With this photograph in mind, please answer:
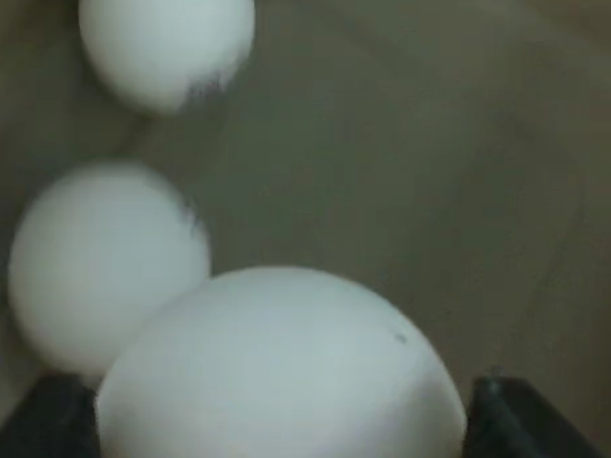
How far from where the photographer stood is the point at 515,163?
0.312 metres

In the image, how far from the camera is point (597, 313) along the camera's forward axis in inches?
11.49

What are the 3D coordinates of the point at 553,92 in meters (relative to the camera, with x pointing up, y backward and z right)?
(0.037, -0.326, 0.067)

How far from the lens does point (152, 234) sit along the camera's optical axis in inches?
9.55

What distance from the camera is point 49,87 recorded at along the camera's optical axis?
0.973 feet

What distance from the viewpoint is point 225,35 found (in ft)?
0.914

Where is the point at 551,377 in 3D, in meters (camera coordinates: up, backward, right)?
(-0.034, -0.279, 0.056)

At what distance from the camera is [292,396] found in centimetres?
12.0

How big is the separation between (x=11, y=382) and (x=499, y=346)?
11.1 cm

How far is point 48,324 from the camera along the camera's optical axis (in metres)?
0.238

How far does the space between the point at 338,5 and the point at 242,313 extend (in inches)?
8.50

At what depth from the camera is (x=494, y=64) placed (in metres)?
0.329

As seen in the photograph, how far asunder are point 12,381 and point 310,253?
7.6 centimetres

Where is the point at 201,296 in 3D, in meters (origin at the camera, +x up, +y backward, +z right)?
(-0.007, -0.131, -0.011)

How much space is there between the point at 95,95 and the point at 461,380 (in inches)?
4.46

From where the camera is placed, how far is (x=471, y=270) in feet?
0.956
